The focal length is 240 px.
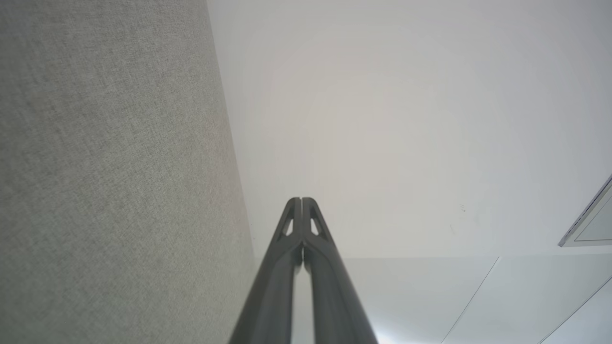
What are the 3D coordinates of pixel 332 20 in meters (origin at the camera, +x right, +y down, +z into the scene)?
(0.055, -0.264, 0.426)

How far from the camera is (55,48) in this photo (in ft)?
0.388

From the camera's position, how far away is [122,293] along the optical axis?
0.159 metres

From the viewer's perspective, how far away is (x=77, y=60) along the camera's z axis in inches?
5.14

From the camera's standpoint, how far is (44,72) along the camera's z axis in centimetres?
11.3

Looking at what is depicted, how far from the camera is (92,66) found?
14.0cm

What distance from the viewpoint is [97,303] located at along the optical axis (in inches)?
5.55

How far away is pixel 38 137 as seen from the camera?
0.112 m

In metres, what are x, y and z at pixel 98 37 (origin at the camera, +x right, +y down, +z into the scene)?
(-0.129, -0.080, 0.144)

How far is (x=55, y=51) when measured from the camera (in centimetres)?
11.8

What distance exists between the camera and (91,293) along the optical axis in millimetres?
138
